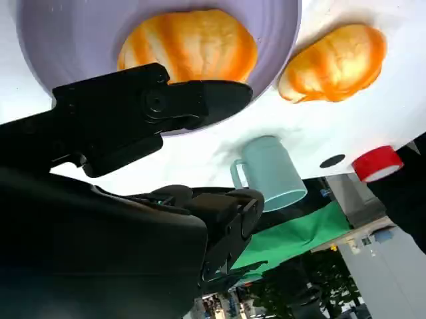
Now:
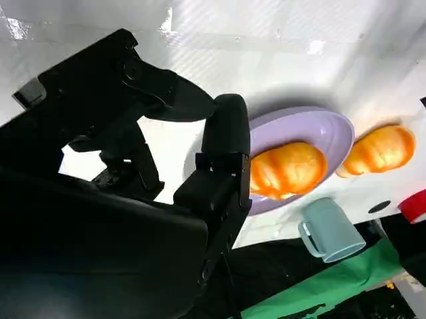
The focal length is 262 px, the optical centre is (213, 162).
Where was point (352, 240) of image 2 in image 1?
[293, 185]
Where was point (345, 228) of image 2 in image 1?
[287, 171]
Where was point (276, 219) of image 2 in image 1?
[208, 158]
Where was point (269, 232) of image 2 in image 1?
[200, 175]
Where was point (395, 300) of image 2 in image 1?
[336, 260]
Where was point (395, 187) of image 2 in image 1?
[352, 137]
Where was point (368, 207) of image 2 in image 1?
[320, 159]
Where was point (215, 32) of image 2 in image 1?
out of view
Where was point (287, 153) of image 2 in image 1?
[192, 18]
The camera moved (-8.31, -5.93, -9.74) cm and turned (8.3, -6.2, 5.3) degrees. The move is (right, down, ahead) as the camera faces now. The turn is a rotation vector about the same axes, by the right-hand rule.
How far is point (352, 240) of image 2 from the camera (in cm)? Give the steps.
Same point in image 1: (293, 185)
Lens distortion: small
Without the rotation = (293, 185) rotated by (-8.3, 6.2, -5.3) degrees = (331, 216)
Disparity in y = 216 − 240 = -24 px
Pixels from centre = 216 − 162 = 54 px
Depth = (focal length × move down − pixels from centre × move ahead) / disparity = (262 × (-5.93) − 54 × (-9.74)) / (-24) = (-1553.66 − (-525.96)) / (-24) = -1027.7 / (-24) = 42.8 cm
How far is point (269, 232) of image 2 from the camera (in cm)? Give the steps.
Same point in image 1: (200, 175)
Lens distortion: small
Without the rotation = (200, 175) rotated by (-8.3, 6.2, -5.3) degrees = (231, 213)
Disparity in x = 231 − 269 = -38 px
Pixels from centre = 231 − 213 = 18 px
Depth = (focal length × move right − pixels from centre × move ahead) / disparity = (262 × (-8.31) − 18 × (-9.74)) / (-38) = (-2177.22 − (-175.32)) / (-38) = -2001.9 / (-38) = 52.7 cm
